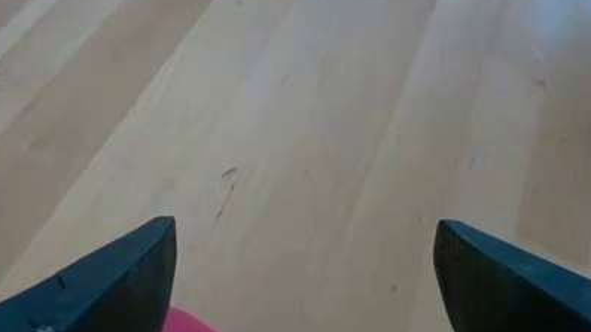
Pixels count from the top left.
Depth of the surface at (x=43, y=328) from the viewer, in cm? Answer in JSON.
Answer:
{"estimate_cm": 6.0}
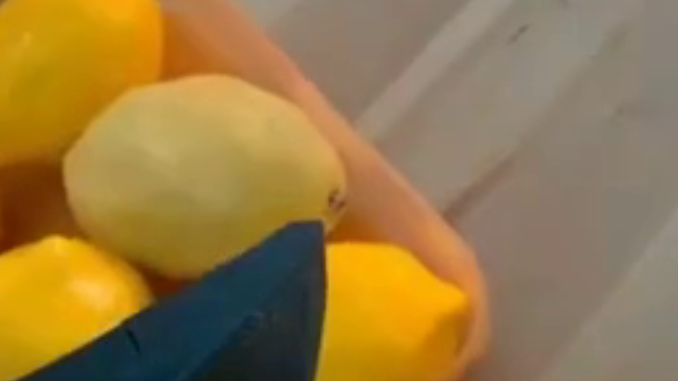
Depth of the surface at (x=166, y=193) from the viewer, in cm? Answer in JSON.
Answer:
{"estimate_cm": 22.3}
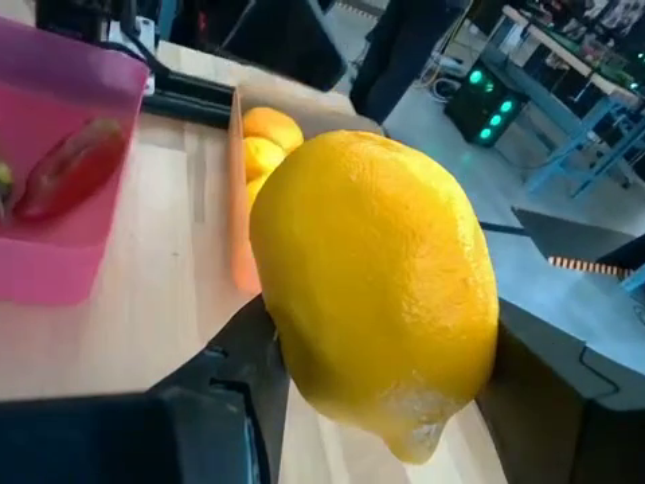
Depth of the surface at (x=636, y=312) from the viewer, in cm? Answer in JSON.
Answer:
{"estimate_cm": 250.2}
